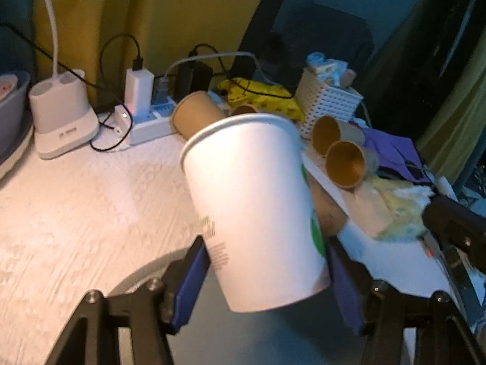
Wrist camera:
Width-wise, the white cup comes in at 5.3 cm.
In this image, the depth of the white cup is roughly 9.2 cm.
